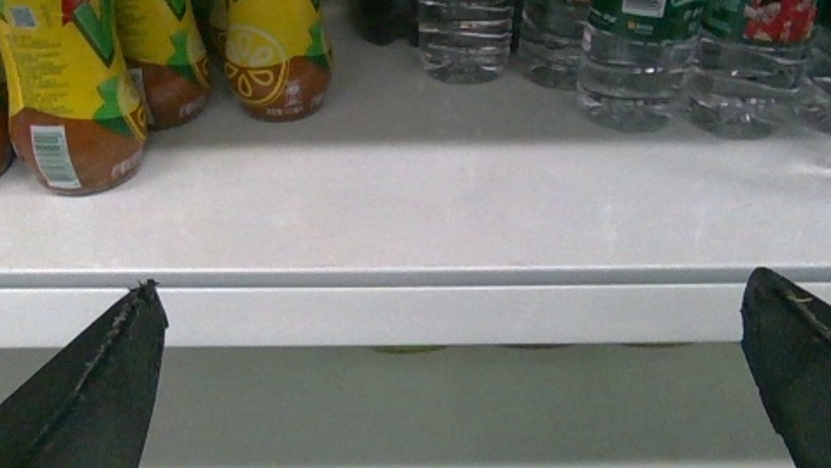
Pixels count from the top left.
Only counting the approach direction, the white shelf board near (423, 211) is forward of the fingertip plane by 220 mm.
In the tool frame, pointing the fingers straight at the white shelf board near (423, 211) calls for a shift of 12 mm to the right and 137 mm down.
